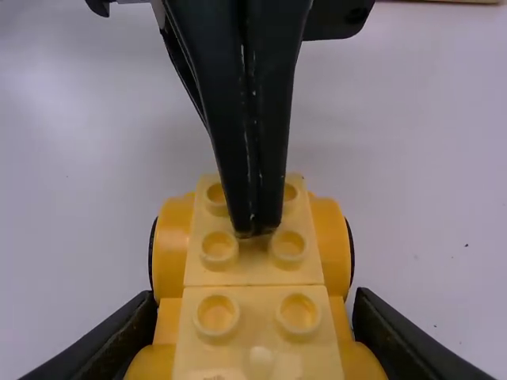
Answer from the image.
Left/right offset of the block at (252, 332) with respect to the end effector (centimeters)? left 0.1
